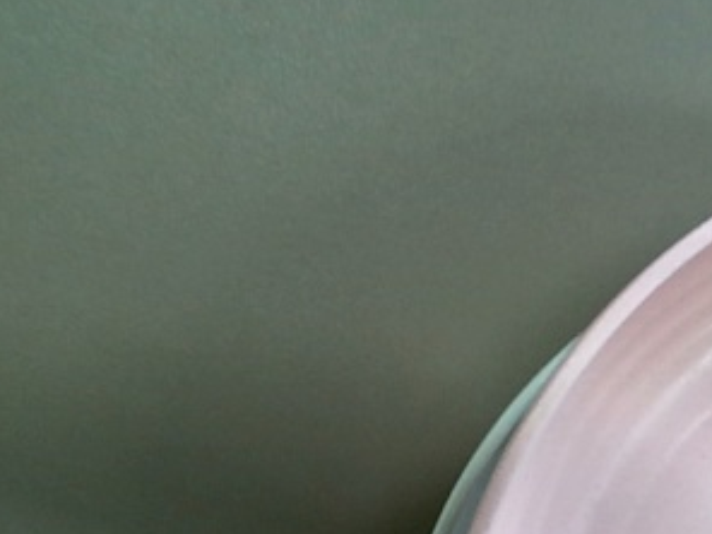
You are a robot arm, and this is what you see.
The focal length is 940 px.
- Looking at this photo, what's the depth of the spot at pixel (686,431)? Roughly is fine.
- Roughly 0.16 metres from the viewpoint.
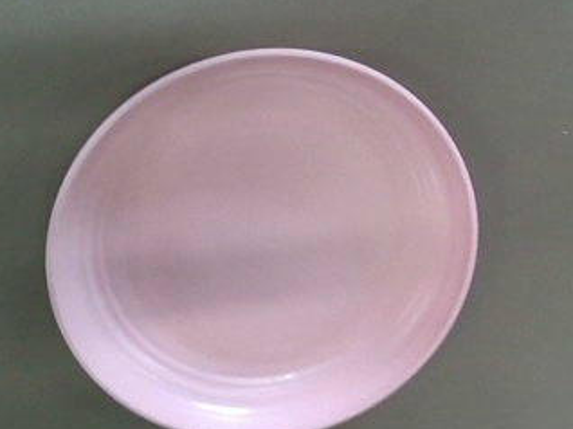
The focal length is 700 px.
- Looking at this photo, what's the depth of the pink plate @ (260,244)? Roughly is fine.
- Roughly 0.35 metres from the viewpoint.
